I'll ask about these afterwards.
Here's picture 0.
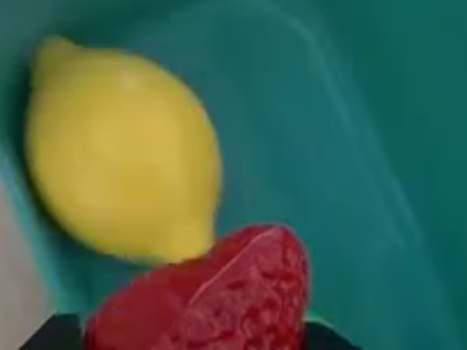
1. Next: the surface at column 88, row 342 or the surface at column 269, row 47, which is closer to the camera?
the surface at column 88, row 342
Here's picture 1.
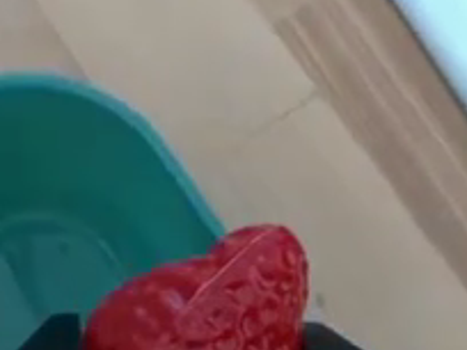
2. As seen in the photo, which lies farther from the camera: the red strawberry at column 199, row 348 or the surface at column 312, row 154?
the surface at column 312, row 154
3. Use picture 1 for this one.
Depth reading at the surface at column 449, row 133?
19.7 cm
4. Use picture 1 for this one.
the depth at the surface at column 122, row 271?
17.0 cm
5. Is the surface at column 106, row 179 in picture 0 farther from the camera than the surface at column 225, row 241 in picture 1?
yes
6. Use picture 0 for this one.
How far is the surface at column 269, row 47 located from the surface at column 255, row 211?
4.4 cm
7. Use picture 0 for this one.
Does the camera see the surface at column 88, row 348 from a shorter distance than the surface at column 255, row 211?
yes
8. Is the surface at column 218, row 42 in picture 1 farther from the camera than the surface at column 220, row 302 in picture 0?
yes
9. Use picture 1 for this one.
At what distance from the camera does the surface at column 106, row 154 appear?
13.8 cm
